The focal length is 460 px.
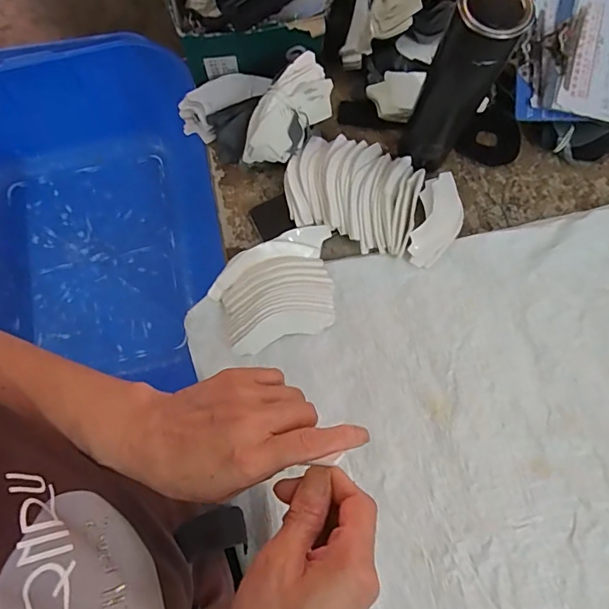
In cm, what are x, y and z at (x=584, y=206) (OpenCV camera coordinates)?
(34.7, -12.3, 57.9)

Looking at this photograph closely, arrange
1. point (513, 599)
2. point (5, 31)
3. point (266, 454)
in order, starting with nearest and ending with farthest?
point (266, 454)
point (513, 599)
point (5, 31)

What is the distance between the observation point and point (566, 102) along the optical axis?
1.795ft

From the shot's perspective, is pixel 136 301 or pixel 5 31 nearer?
pixel 136 301

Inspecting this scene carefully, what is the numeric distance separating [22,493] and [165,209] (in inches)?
26.87

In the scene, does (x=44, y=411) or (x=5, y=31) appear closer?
(x=44, y=411)

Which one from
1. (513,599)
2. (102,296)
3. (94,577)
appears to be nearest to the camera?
(94,577)

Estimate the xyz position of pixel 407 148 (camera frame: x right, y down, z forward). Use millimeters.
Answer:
(125, -192, 558)

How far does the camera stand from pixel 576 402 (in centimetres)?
52.6

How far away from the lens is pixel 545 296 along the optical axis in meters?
0.54

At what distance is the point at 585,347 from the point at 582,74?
0.32 m

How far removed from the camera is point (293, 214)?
0.54 meters

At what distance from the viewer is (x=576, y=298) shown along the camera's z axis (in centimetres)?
54.3

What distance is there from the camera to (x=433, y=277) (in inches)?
21.43

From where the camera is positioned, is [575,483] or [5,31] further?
[5,31]

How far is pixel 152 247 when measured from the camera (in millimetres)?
820

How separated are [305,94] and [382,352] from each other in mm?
306

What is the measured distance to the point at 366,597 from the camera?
23.9 centimetres

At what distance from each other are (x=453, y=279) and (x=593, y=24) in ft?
1.14

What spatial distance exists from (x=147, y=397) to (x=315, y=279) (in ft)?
0.88

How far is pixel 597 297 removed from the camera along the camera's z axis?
545 millimetres

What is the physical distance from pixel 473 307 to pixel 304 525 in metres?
0.36

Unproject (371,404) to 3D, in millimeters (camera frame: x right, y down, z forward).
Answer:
(72, 107, 515)
